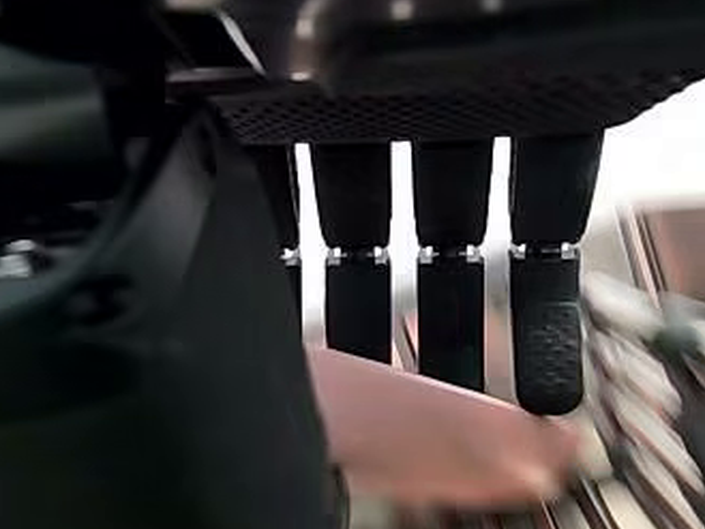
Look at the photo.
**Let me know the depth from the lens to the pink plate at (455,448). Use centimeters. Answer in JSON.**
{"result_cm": 11.7}

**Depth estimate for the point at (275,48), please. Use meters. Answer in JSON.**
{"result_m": 0.064}

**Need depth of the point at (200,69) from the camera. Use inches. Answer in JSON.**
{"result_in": 2.7}

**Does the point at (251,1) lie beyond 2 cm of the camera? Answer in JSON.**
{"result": true}

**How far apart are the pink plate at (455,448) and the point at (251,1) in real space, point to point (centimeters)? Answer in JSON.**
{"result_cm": 8.9}

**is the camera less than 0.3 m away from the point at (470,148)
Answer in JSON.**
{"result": true}

